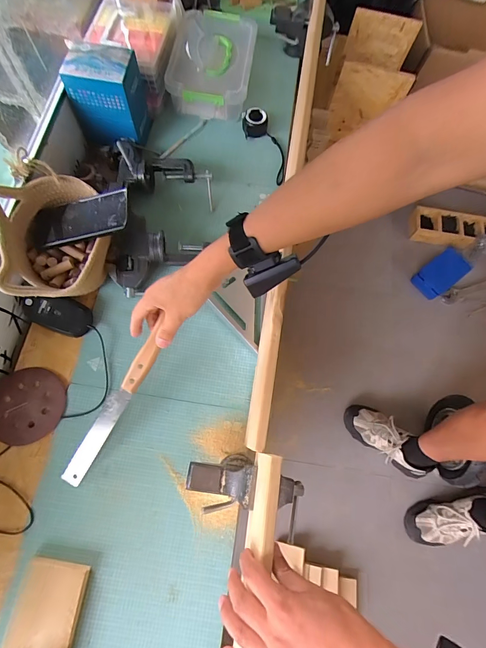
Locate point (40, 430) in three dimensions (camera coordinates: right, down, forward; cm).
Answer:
(-31.4, 16.5, 50.9)

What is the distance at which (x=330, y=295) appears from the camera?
1194mm

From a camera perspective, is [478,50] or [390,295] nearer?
[390,295]

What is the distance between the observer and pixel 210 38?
70.6cm

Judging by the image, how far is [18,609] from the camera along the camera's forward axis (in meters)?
0.436

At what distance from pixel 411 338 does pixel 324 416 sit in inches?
17.37

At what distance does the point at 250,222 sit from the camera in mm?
347

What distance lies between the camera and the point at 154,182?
63.6 centimetres

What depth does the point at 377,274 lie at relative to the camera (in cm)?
123.6

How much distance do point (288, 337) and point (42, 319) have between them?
0.754 m

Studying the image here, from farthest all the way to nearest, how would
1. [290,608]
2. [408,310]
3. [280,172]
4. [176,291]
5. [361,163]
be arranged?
[408,310] > [280,172] > [176,291] > [290,608] > [361,163]

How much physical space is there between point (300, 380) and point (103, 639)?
77.7 centimetres

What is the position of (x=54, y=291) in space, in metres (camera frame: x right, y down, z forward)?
(-0.283, -0.049, 0.491)

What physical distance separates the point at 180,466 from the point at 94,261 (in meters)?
0.342

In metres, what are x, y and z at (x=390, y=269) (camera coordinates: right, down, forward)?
(0.554, -0.207, 1.248)

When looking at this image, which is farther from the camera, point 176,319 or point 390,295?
point 390,295

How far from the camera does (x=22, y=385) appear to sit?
529mm

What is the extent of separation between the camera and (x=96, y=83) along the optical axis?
551 millimetres

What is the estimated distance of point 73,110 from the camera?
608 mm

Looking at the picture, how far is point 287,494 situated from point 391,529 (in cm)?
76.7

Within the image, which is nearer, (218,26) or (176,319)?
(176,319)

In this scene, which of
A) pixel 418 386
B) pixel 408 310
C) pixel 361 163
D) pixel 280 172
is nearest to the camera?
pixel 361 163

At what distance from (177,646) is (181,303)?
1.495ft
